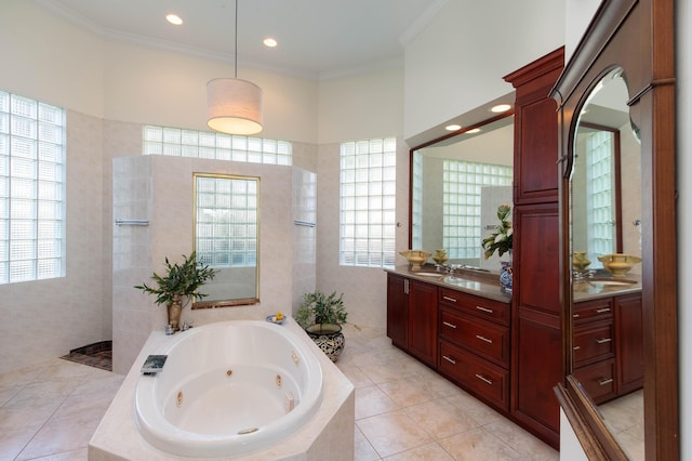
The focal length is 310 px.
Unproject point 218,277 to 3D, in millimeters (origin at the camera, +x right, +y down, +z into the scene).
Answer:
(-1262, 467, 3094)

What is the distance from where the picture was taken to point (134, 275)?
2836 mm

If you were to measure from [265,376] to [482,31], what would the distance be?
3403 millimetres

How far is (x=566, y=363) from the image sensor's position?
1.19 metres

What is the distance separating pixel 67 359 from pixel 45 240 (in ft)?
4.03

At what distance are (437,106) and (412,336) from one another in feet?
7.71

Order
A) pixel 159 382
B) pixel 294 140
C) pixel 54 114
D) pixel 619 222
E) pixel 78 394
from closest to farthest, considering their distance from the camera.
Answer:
pixel 619 222 < pixel 159 382 < pixel 78 394 < pixel 54 114 < pixel 294 140

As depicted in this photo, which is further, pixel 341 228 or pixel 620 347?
pixel 341 228

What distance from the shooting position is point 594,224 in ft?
3.28

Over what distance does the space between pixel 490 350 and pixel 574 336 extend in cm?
131

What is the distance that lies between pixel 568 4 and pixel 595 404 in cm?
153

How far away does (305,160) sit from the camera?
453 centimetres

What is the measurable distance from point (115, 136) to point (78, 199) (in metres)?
0.83

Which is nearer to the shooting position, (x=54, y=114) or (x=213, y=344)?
(x=213, y=344)

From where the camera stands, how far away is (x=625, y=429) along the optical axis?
77 cm

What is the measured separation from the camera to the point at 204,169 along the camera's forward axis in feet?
9.78

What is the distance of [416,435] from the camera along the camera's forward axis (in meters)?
2.08

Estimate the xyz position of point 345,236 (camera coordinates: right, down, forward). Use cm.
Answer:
(-1, 8, 445)

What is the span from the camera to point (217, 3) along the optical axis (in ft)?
10.4

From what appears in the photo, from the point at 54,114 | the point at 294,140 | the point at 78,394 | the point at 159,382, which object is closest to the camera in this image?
the point at 159,382

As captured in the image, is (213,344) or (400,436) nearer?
(400,436)

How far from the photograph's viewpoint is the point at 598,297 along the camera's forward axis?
99 centimetres

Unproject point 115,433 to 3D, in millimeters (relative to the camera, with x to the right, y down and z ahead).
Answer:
(-992, 871, 1338)
